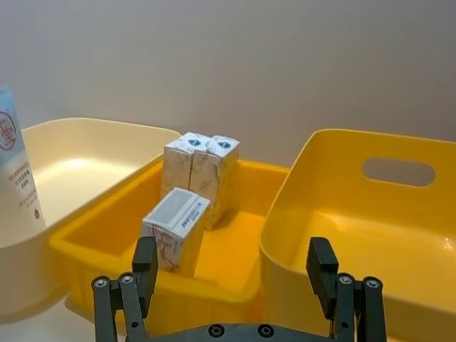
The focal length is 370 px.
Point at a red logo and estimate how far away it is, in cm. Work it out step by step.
Position in the image: (4, 129)
Edge pixels: (2, 111), (5, 149)
Size in the image = sqrt((5 - 2)^2 + (149 - 111)^2) = 38 px
True size ≈ 3.7 cm
Depth = focal length * true size / size in the image = 370 * 3.7 / 38 = 36.0 cm
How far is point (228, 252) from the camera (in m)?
0.405
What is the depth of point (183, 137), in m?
0.445
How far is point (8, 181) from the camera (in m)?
0.350
